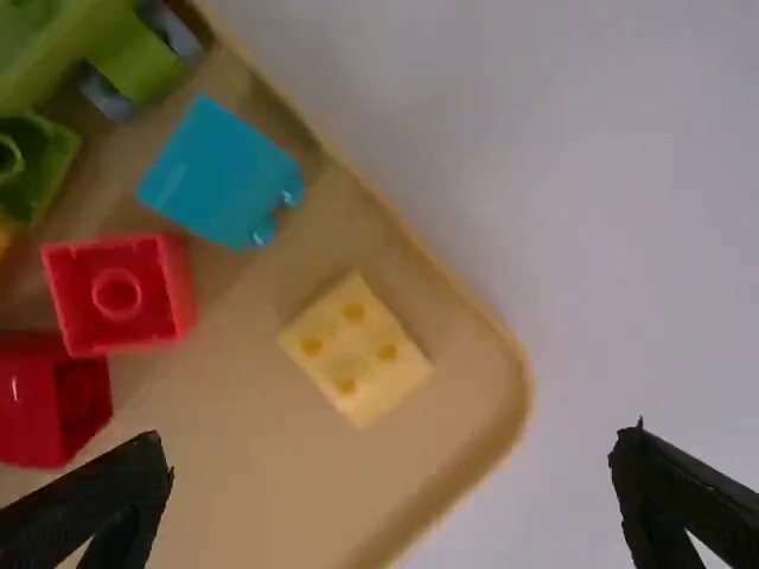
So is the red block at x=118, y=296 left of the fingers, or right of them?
left
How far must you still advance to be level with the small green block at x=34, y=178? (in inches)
approximately 2.5in
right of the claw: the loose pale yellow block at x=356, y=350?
no
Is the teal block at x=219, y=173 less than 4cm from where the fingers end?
no
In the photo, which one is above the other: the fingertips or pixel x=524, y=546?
the fingertips
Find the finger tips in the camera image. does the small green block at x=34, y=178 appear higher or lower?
higher
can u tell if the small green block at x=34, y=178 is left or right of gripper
left
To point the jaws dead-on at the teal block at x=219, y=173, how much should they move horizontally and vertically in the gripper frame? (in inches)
1.8in to the left / 1.8in up
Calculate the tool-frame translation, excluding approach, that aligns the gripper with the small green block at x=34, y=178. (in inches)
4.1in to the left / 1.7in up
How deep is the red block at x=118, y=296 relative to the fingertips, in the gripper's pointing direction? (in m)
approximately 0.049m
